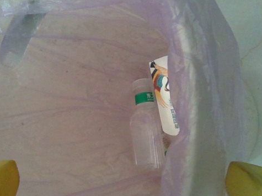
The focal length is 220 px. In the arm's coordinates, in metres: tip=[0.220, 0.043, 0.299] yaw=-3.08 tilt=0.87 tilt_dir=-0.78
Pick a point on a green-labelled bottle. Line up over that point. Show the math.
Green-labelled bottle: at (145, 135)
Where the gripper would land: (244, 138)
Offset right in the picture ≈ -0.144 m
Offset up in the picture ≈ 0.003 m
Picture right, in the arm's axes = (cos(yaw), sin(yaw)) = (cos(-3.08), sin(-3.08)) = (-0.998, -0.062)
Picture up, in the arm's axes = (-sin(yaw), cos(yaw)) = (0.062, -0.998)
Move = offset right · picture right + offset up · picture up = -0.144 · (-0.998, -0.062) + 0.003 · (0.062, -0.998) = (0.144, 0.006) m
Goal = tip + move = (0.220, 0.043) + (0.144, 0.006) = (0.364, 0.049) m
Distance to move = √(0.144² + 0.006²) = 0.144 m
Lined up before moving (within 0.02 m)? 0.144 ≥ 0.02, so no
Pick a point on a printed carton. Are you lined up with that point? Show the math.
Printed carton: at (163, 99)
Where the gripper would land: (244, 138)
Offset right in the picture ≈ -0.092 m
Offset up in the picture ≈ 0.059 m
Picture right, in the arm's axes = (cos(yaw), sin(yaw)) = (cos(-3.08), sin(-3.08)) = (-0.998, -0.062)
Picture up, in the arm's axes = (-sin(yaw), cos(yaw)) = (0.062, -0.998)
Move = offset right · picture right + offset up · picture up = -0.092 · (-0.998, -0.062) + 0.059 · (0.062, -0.998) = (0.095, -0.053) m
Goal = tip + move = (0.220, 0.043) + (0.095, -0.053) = (0.315, -0.010) m
Distance to move = √(0.095² + (-0.053)²) = 0.109 m
Lined up (within 0.02 m)? 0.109 ≥ 0.02, so no
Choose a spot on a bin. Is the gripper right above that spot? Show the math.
Bin: at (54, 99)
Where the gripper would land: (244, 138)
Offset right in the picture ≈ -0.203 m
Offset up in the picture ≈ 0.056 m
Picture right, in the arm's axes = (cos(yaw), sin(yaw)) = (cos(-3.08), sin(-3.08)) = (-0.998, -0.062)
Picture up, in the arm's axes = (-sin(yaw), cos(yaw)) = (0.062, -0.998)
Move = offset right · picture right + offset up · picture up = -0.203 · (-0.998, -0.062) + 0.056 · (0.062, -0.998) = (0.206, -0.043) m
Goal = tip + move = (0.220, 0.043) + (0.206, -0.043) = (0.426, 0.000) m
Distance to move = √(0.206² + (-0.043)²) = 0.210 m
Lined up (within 0.02 m)? 0.210 ≥ 0.02, so no
